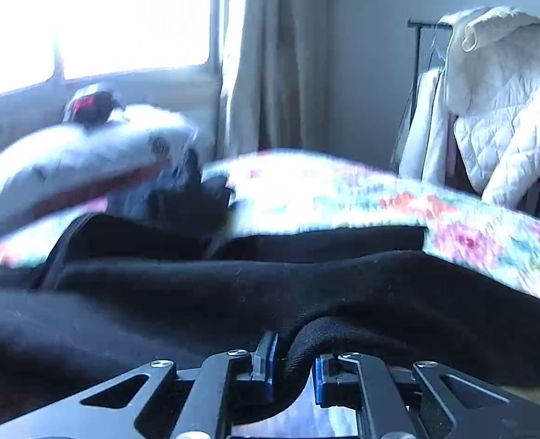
### Please tell me the depth of pixel (241, 105) as seen from the camera. [inches]
49.6

### What's the range from the camera to pixel (104, 11) in inches?
40.4

### What's the 3D distance pixel (104, 11) to pixel (42, 146) in inches?
26.1

### Which is the more distant of pixel (480, 156) and pixel (364, 119)?
pixel (364, 119)

### Is the gap between the camera and pixel (529, 282) smaller than 30 inches?
Yes.

